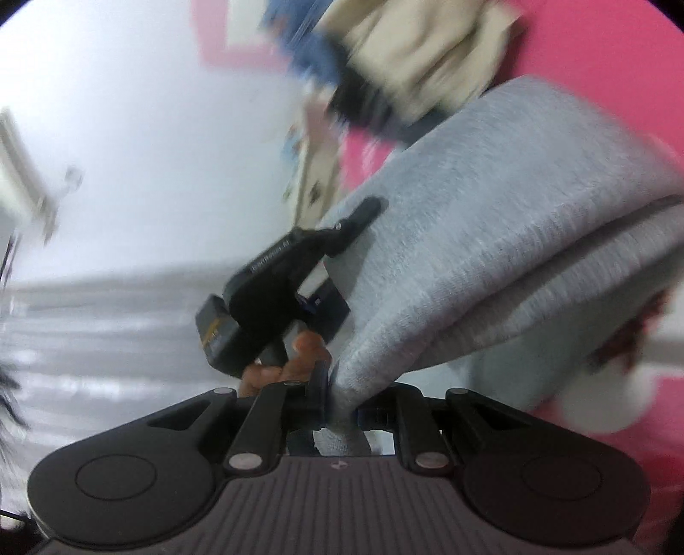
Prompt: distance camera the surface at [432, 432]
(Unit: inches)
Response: 2.7 inches

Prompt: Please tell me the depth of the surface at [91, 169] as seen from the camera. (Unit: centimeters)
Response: 113.7 centimeters

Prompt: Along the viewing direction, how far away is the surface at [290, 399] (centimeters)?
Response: 8.8 centimeters

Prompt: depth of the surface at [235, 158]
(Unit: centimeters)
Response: 146.8 centimeters

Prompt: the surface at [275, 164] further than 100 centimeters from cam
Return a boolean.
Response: True

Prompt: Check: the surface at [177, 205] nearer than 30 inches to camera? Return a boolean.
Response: False

